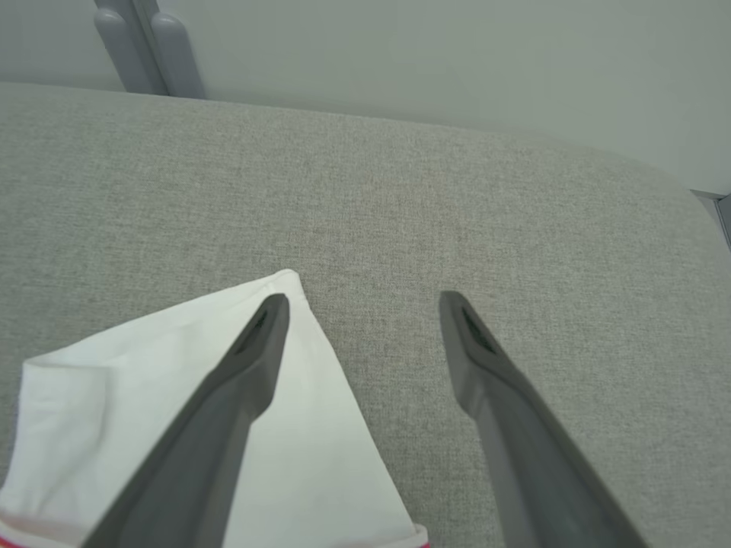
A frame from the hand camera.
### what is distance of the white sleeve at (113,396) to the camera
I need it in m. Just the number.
0.156

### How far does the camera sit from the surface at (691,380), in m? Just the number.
0.230

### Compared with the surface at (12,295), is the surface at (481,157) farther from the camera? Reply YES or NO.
YES

